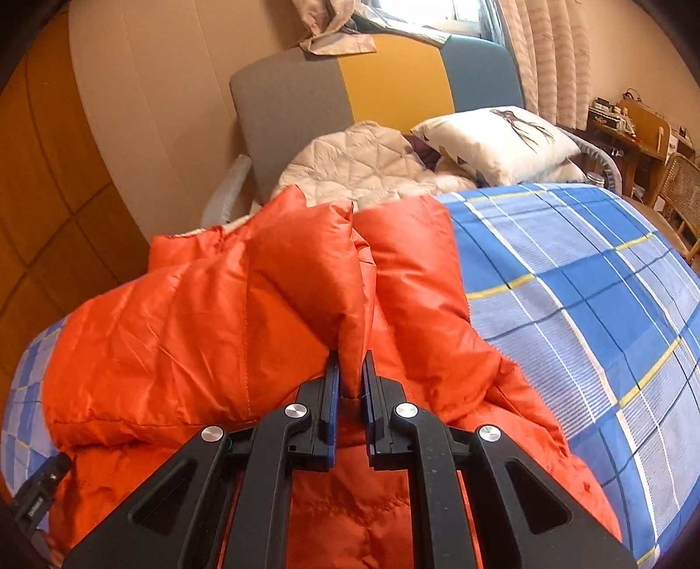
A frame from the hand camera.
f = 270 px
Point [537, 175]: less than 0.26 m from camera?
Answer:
no
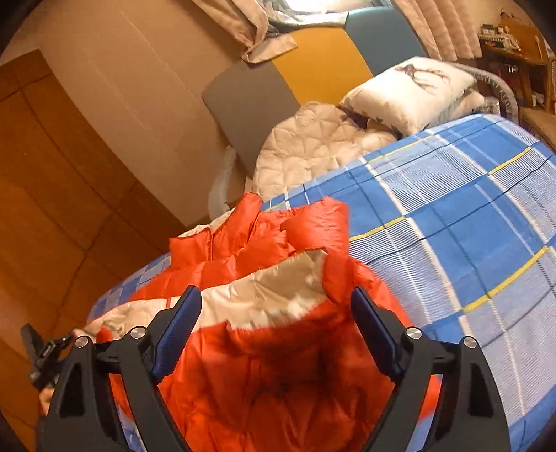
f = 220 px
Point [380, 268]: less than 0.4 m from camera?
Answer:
yes
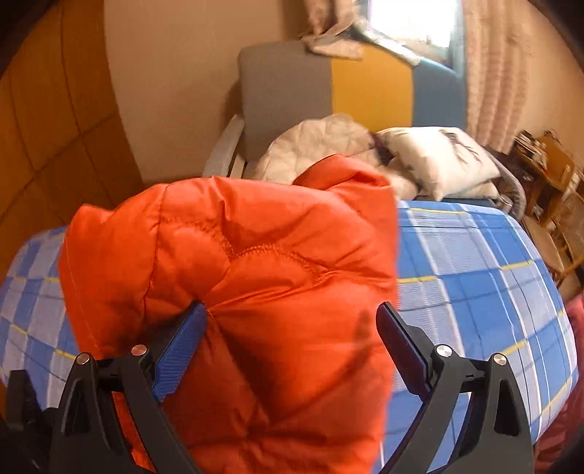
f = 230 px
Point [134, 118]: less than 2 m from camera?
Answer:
yes
